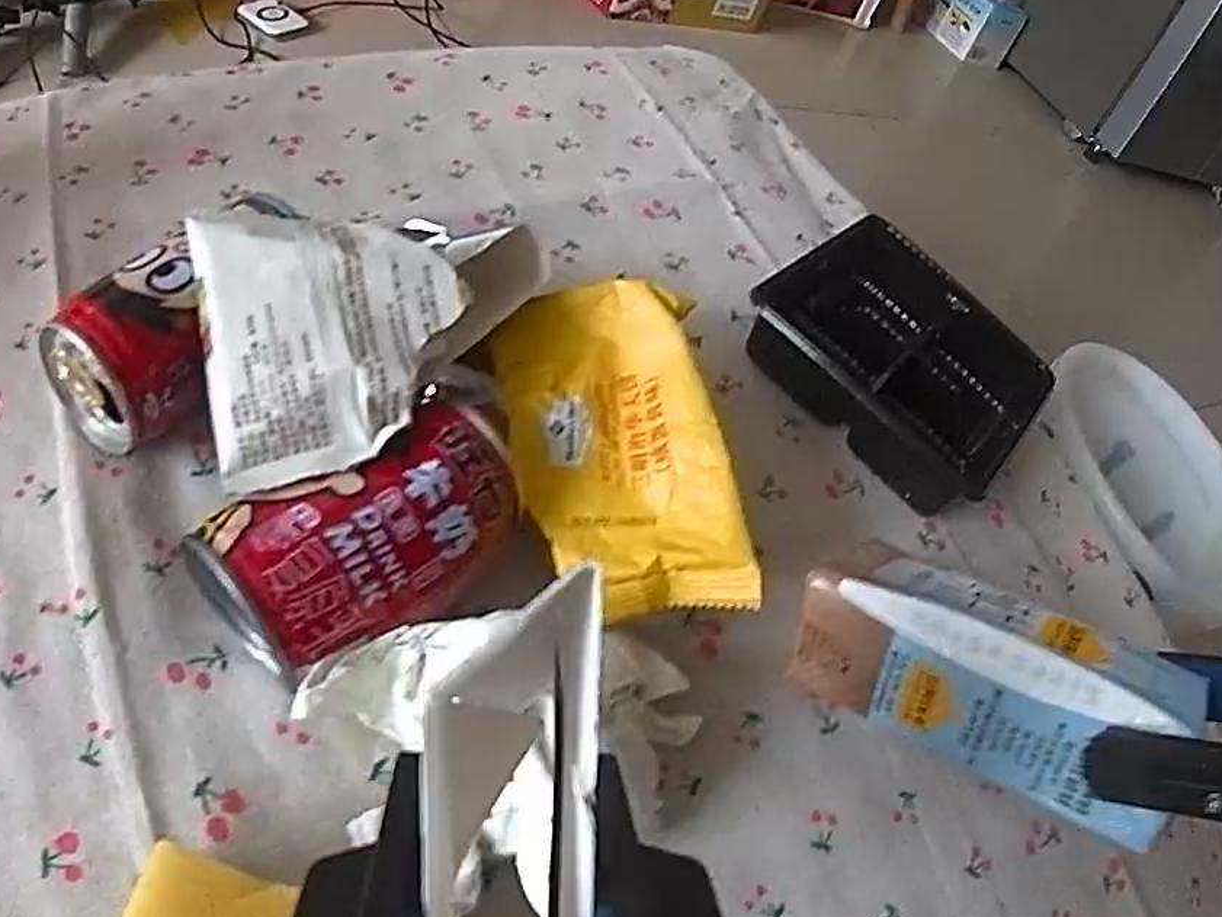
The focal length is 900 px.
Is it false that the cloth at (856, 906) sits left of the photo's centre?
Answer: yes
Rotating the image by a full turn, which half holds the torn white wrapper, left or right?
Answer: left
